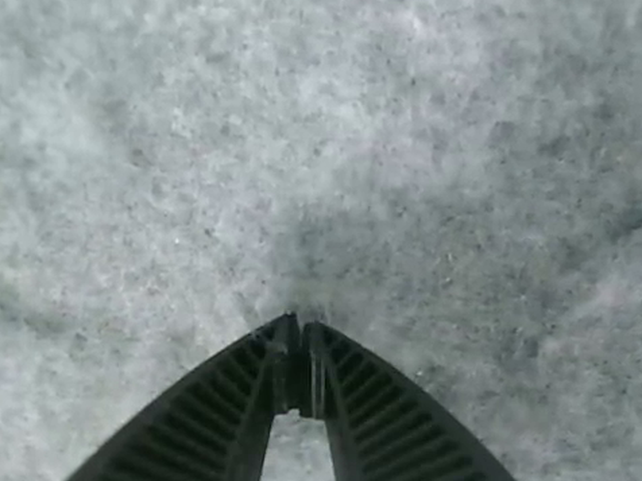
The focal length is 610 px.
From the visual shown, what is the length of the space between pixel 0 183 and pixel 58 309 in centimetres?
2.8

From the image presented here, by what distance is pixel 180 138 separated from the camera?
124mm

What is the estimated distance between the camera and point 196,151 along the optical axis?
12.4 centimetres

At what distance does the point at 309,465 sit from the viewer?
13.0 cm

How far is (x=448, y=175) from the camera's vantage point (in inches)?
4.80

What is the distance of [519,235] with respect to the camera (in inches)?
4.82

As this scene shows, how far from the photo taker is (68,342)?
0.13 m

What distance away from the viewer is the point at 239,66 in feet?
0.40

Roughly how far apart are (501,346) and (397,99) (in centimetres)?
5.5

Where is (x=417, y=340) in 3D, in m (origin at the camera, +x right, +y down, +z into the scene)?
(0.020, 0.021, 0.126)

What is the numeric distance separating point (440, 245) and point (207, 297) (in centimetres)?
4.9

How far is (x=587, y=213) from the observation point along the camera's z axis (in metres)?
0.12

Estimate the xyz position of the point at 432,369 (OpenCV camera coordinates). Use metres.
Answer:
(0.023, 0.027, 0.126)

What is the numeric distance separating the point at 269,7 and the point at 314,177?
3.4cm

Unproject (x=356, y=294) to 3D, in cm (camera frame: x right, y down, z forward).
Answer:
(0.7, 1.1, 12.6)

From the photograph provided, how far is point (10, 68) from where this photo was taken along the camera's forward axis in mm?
124

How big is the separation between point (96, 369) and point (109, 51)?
65 mm

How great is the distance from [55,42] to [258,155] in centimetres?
4.5
